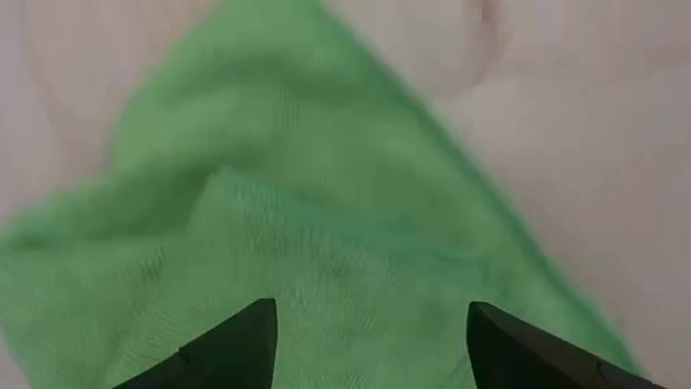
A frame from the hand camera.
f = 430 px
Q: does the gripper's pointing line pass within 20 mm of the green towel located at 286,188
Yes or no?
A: no
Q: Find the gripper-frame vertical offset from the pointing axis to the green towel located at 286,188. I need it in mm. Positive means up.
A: 23
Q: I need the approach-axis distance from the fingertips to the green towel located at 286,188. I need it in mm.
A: 42
